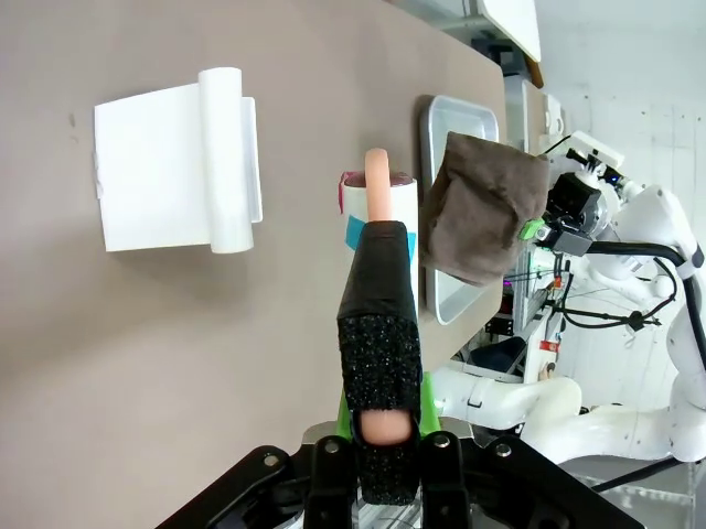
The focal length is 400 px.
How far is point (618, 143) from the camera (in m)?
2.673
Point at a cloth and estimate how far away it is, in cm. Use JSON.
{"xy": [491, 187], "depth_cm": 37.7}
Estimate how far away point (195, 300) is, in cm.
30.5
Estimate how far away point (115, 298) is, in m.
0.249
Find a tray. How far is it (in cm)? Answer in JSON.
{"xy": [449, 297], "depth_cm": 68.2}
